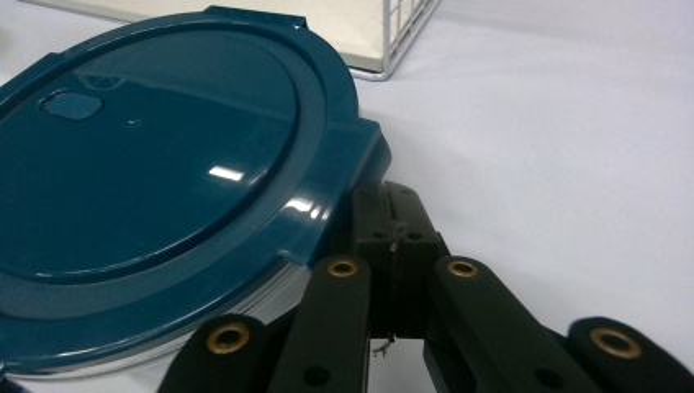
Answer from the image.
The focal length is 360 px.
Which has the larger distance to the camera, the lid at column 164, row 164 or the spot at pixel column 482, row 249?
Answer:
The spot at pixel column 482, row 249.
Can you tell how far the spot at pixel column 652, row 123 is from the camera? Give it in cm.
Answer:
18.5 centimetres.
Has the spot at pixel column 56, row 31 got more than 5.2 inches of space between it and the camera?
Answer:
Yes.
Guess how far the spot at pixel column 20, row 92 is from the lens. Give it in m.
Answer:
0.166 metres.
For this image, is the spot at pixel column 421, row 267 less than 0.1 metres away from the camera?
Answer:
Yes.
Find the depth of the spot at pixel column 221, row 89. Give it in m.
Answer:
0.147 metres.
